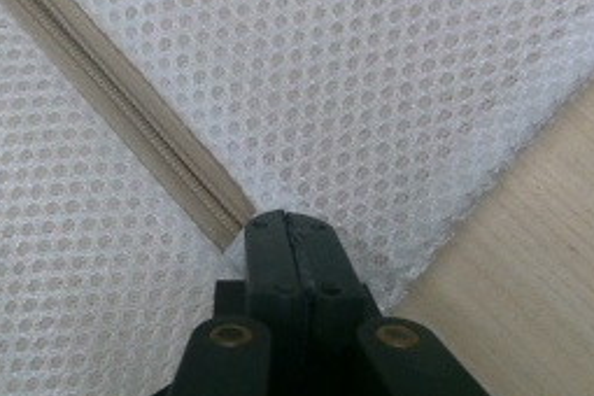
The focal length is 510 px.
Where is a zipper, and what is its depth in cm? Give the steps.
Pixel: (124, 103)
Opposite edges: (88, 98), (128, 63)
Size in pixels = sqrt((128 - 88)^2 + (98 - 63)^2) = 53 px
Physical size: about 1.3 cm
Depth = focal length * physical size / size in pixels = 510 * 1.3 / 53 = 12.5 cm
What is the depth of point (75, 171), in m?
0.119
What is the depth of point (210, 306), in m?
0.101
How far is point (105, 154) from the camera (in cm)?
11.9
